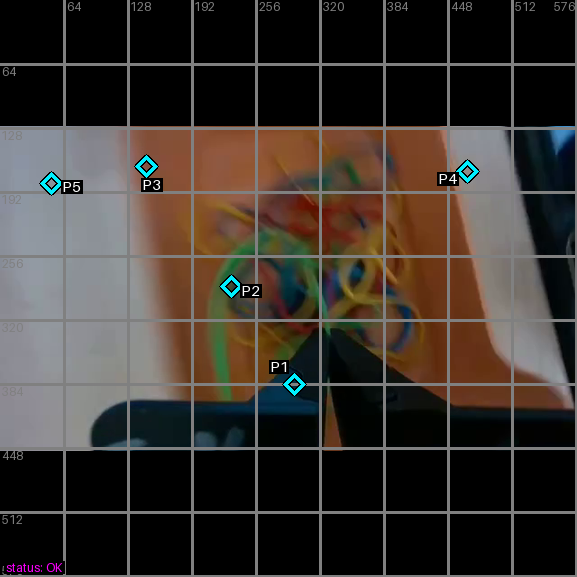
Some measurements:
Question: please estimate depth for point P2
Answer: 0.175m

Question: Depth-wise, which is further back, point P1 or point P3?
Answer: point P3

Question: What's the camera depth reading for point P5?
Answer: 0.171m

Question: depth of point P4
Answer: 0.197m

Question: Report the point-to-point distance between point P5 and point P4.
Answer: 0.263m

